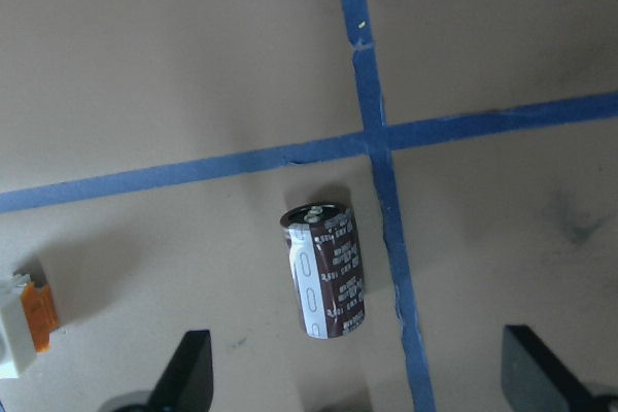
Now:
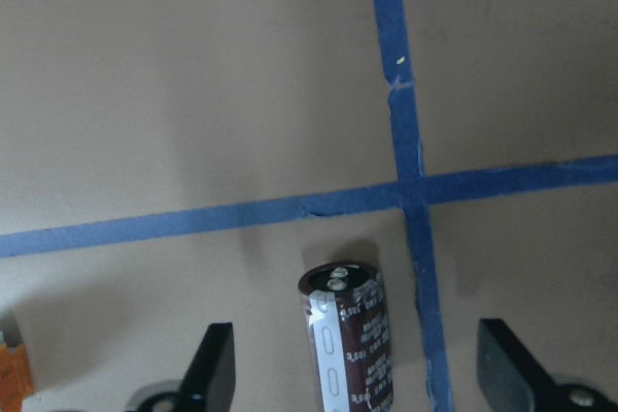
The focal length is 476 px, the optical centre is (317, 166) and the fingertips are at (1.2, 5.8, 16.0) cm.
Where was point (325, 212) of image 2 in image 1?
[303, 160]
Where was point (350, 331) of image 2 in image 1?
[323, 255]
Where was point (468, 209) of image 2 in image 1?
[424, 153]
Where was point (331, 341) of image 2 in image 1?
[308, 265]
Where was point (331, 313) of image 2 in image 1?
[306, 241]
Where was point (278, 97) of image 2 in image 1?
[258, 60]
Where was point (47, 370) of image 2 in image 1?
[69, 306]
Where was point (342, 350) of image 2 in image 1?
[318, 272]
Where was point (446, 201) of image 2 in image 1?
[406, 147]
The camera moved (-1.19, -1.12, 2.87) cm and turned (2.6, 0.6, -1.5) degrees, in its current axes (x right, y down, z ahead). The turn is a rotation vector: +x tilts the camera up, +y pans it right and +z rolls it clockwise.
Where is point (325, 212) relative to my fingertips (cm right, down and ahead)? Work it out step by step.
In image 1: (303, 160)
Lens distortion: small
Corrected for the turn = (303, 160) rotated by (-2.6, -0.6, 1.5) degrees = (298, 181)
Disparity in y = 181 - 212 = -31 px
Pixels from centre = 181 - 166 = 15 px
Depth = (focal length * move down - pixels from centre * move ahead) / disparity = (476 * (-1.12) - 15 * 2.87) / (-31) = (-533.12 - 43.05) / (-31) = -576.17 / (-31) = 18.6 cm
Right of the camera = (x - centre x) * depth / focal length = (325 - 317) * 18.6 / 476 = 0.3 cm
Down from the camera = (y - centre y) * depth / focal length = (212 - 166) * 18.6 / 476 = 1.8 cm
From the fingertips = (right, down, depth) - fingertips = (0.3, 1.8, 18.6) - (1.2, 5.8, 16.0) = (-0.9, -4.0, 2.6) cm
Between the fingers? no
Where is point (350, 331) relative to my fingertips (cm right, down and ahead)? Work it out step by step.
In image 1: (323, 255)
Lens distortion: small
Corrected for the turn = (323, 255) rotated by (-2.6, -0.6, 1.5) degrees = (315, 278)
Disparity in y = 278 - 331 = -53 px
Pixels from centre = 278 - 166 = 112 px
Depth = (focal length * move down - pixels from centre * move ahead) / disparity = (476 * (-1.12) - 112 * 2.87) / (-53) = (-533.12 - 321.44) / (-53) = -854.56 / (-53) = 16.1 cm
Right of the camera = (x - centre x) * depth / focal length = (350 - 317) * 16.1 / 476 = 1.1 cm
Down from the camera = (y - centre y) * depth / focal length = (331 - 166) * 16.1 / 476 = 5.6 cm
From the fingertips = (right, down, depth) - fingertips = (1.1, 5.6, 16.1) - (1.2, 5.8, 16.0) = (-0.1, -0.2, 0.1) cm
Between the fingers? yes
